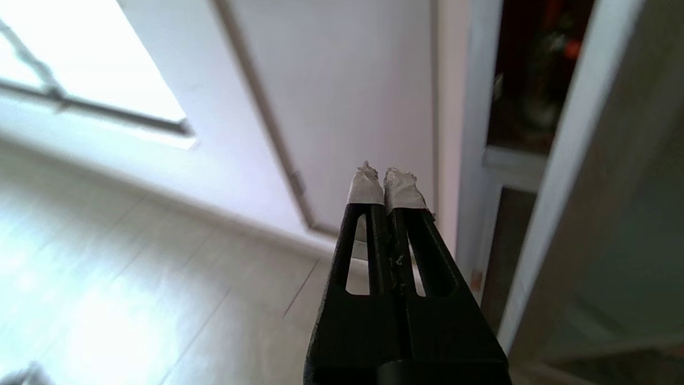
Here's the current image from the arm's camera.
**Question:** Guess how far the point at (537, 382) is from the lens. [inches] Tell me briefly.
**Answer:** Measured from the camera, the point at (537, 382) is 44.5 in away.

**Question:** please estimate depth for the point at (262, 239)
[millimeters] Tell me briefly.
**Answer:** Seen from the camera, the point at (262, 239) lies at a depth of 1718 mm.

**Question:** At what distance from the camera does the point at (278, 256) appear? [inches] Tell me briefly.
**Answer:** From the viewpoint of this photo, the point at (278, 256) is 64.7 in away.

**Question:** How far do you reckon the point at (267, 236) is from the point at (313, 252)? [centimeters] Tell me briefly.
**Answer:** The Euclidean distance from the point at (267, 236) to the point at (313, 252) measures 25.1 cm.

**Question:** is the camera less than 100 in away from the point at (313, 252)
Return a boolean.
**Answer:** true

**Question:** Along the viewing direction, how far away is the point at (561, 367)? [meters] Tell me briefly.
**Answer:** The distance between the lens and the point at (561, 367) is 0.934 m.

